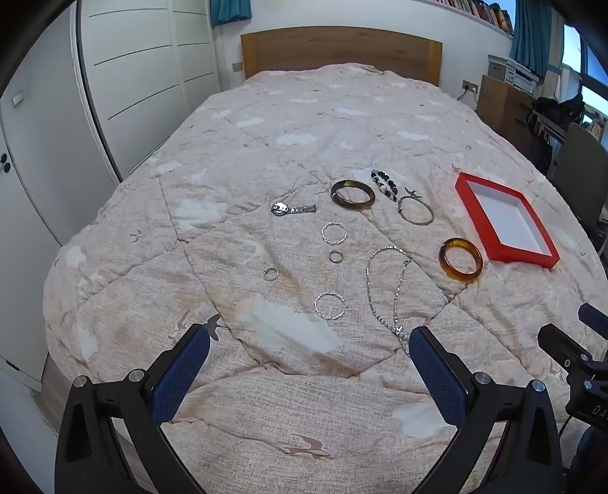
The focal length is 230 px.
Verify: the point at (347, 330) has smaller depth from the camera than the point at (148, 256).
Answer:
Yes
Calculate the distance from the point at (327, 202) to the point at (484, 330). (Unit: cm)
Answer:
Approx. 31.0 cm
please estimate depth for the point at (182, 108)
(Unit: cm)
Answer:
Approx. 109.2 cm
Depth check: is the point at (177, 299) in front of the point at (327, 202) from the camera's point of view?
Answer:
Yes
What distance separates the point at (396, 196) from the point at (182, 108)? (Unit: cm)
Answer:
Approx. 145.7 cm
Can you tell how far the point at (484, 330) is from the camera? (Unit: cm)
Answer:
Approx. 23.2 cm
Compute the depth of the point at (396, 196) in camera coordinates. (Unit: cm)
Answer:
Approx. 39.2 cm
